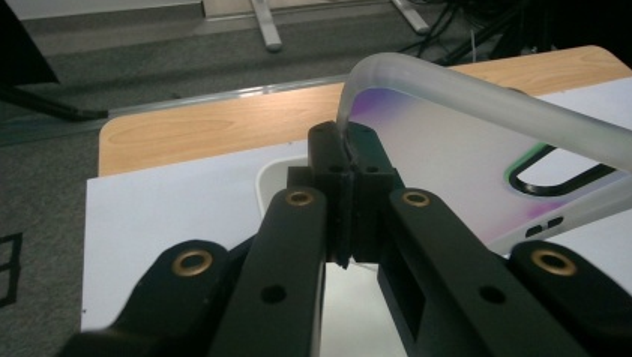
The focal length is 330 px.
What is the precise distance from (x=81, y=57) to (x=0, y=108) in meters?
0.35

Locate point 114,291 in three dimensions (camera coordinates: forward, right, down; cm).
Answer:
(26.5, -16.4, 9.3)

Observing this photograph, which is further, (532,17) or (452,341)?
(532,17)

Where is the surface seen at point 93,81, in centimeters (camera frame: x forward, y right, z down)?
(128.6, -88.2, -38.4)

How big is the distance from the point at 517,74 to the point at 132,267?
573 millimetres

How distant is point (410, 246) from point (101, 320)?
277mm

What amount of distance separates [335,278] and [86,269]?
0.687 feet

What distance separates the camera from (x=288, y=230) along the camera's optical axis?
0.229ft

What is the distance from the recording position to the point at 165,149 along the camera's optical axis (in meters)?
0.36

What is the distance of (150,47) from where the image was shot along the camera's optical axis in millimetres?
1429

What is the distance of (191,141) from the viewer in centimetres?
37.5

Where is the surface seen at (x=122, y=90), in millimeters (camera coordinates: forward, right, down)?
(1275, -761, -345)

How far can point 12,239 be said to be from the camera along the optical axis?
0.94m

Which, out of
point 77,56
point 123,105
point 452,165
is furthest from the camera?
point 77,56

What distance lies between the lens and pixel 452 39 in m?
1.64

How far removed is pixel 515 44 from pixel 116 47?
5.593 ft

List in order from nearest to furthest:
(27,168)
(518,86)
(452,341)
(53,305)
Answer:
(452,341) < (518,86) < (53,305) < (27,168)

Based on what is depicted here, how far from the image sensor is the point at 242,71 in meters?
1.40

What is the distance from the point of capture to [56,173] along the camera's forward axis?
3.506 feet

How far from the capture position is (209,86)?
1.34 m

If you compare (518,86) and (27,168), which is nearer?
(518,86)

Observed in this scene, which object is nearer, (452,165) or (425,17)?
(452,165)

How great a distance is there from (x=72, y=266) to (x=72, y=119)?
1.828 feet
